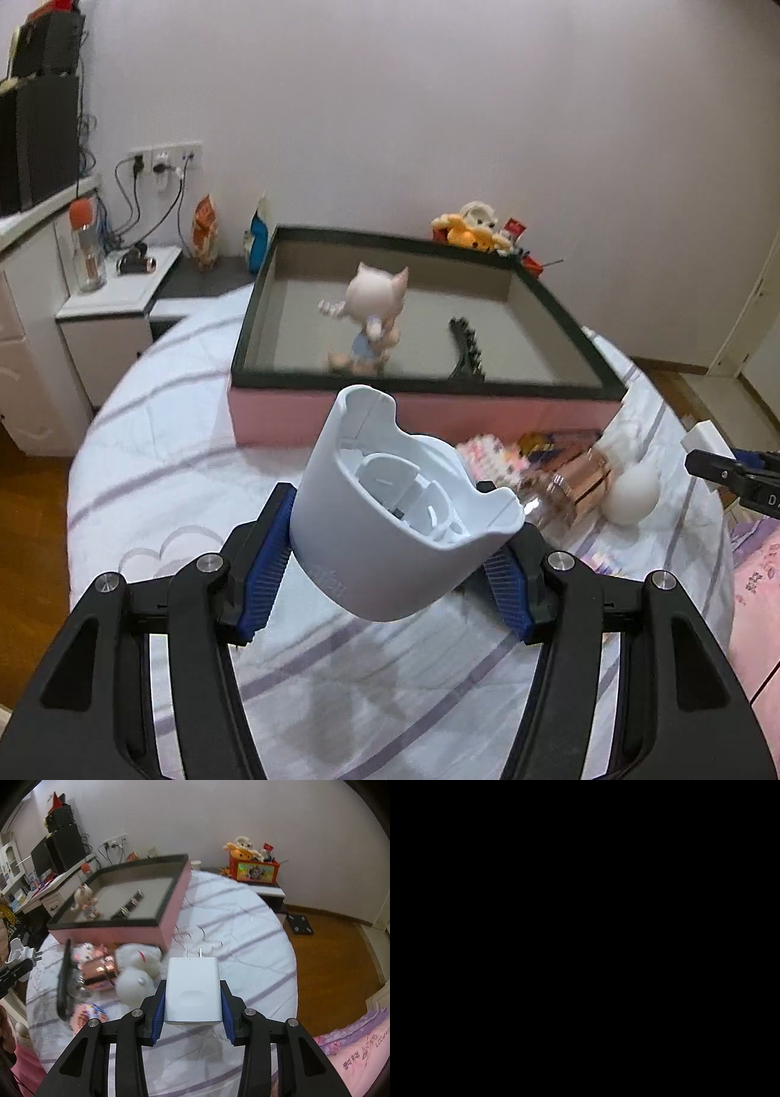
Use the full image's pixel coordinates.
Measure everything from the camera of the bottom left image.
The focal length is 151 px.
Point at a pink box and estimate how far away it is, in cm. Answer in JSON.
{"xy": [170, 916], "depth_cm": 21.5}
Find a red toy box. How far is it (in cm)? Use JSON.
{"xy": [254, 870], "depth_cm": 83.0}
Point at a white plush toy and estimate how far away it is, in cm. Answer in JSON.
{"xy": [136, 975], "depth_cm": 14.4}
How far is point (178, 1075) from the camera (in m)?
0.109
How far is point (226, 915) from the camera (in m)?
0.239
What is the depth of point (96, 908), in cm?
30.2
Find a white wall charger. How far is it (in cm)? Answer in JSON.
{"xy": [194, 990], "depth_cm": 10.1}
